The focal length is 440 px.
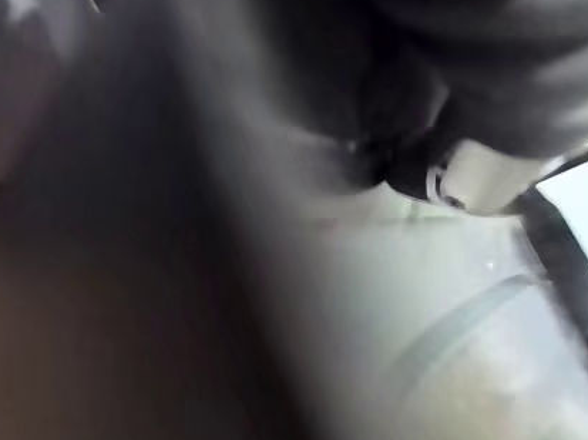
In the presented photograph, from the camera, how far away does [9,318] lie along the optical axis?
0.211ft

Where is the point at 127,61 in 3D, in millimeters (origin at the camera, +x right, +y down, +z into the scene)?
(-26, -25, 68)

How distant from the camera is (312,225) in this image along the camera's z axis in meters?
0.076

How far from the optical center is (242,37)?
0.067 metres

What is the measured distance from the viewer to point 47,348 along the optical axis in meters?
0.063

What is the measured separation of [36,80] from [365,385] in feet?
0.287

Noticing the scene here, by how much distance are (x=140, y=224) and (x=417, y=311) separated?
6.8cm

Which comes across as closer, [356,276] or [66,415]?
[66,415]

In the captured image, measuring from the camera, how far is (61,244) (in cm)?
6.7

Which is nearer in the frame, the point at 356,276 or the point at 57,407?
the point at 57,407

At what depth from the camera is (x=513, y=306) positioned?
6.25 inches

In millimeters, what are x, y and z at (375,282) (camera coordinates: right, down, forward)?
(16, 13, 91)

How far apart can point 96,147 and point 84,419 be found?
40mm

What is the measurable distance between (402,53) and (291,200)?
0.027m

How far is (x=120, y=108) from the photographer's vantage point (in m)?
0.067

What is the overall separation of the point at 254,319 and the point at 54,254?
34mm

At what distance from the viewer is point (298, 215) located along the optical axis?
0.241ft

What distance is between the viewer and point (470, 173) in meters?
0.076

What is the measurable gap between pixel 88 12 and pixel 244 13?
0.041 metres

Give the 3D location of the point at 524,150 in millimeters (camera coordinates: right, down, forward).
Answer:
(32, -10, 66)
